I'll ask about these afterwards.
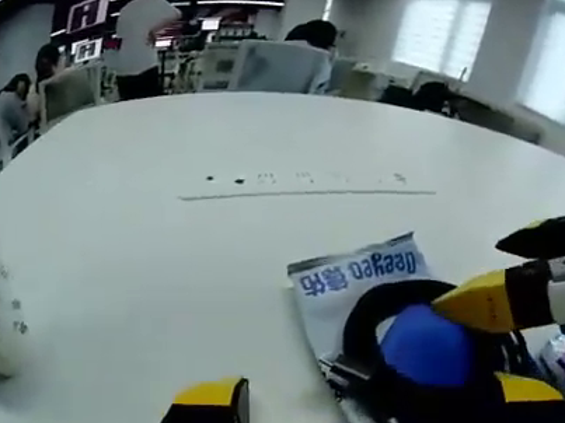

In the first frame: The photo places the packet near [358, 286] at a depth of 0.173 metres.
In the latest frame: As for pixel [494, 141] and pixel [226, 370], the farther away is pixel [494, 141].
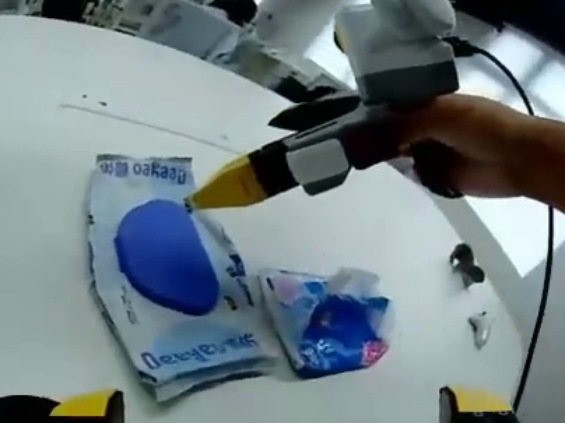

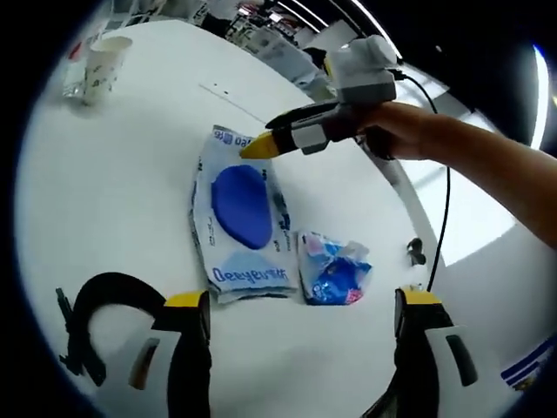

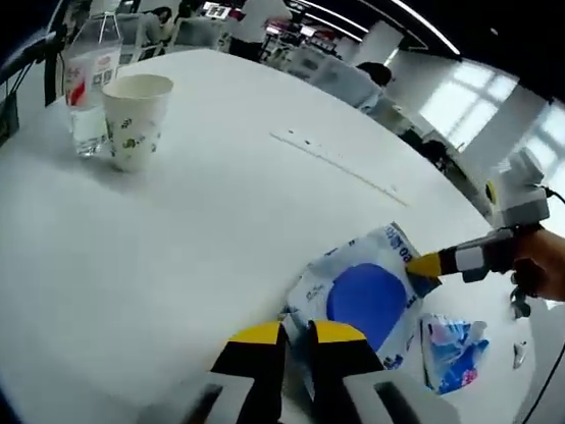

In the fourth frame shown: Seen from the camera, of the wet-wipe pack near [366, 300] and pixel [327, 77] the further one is pixel [327, 77].
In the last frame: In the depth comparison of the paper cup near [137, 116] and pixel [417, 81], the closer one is the paper cup near [137, 116].
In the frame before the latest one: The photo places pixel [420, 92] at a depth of 2.294 metres.
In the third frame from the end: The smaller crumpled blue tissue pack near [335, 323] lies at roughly 0.262 metres from the camera.
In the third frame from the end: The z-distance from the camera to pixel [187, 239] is 0.236 metres.
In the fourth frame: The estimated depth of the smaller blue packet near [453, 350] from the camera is 0.135 metres.
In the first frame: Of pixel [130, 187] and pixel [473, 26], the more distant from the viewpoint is pixel [473, 26].
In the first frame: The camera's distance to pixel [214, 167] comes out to 0.341 metres.
